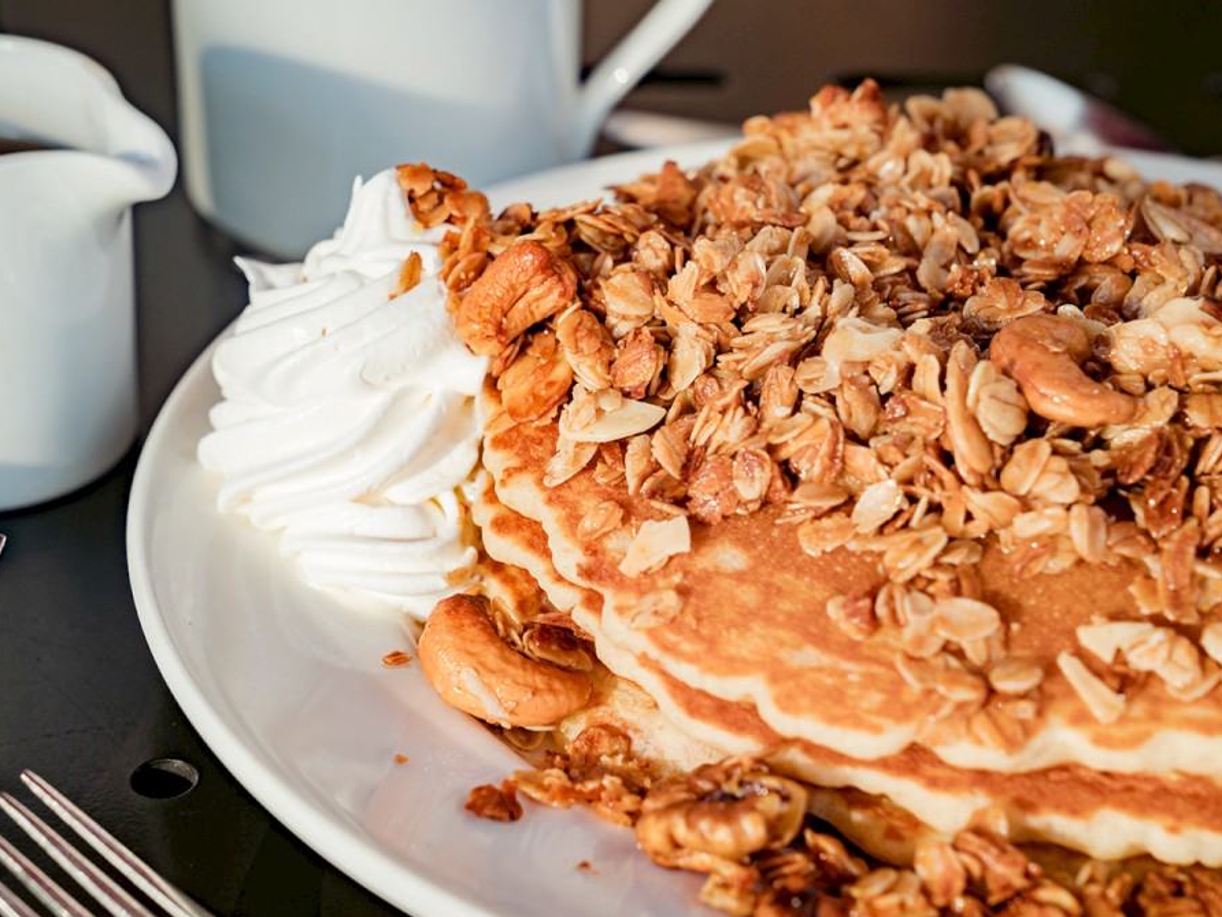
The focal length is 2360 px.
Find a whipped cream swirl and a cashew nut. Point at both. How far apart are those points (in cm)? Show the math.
Whipped cream swirl: at (354, 411), depth ≈ 34.1 cm
Cashew nut: at (492, 670), depth ≈ 31.2 cm
Gap in the image plane ≈ 4.0 cm
Depth gap = 34.1 - 31.2 = 2.9 cm
Total distance = sqrt(gap in the image plane^2 + depth gap^2) = sqrt(4.0^2 + 2.9^2) = 4.9 cm
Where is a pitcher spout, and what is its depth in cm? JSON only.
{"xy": [133, 161], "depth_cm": 35.3}
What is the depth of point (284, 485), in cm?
34.2
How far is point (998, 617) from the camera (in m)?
0.292
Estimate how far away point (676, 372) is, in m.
0.323
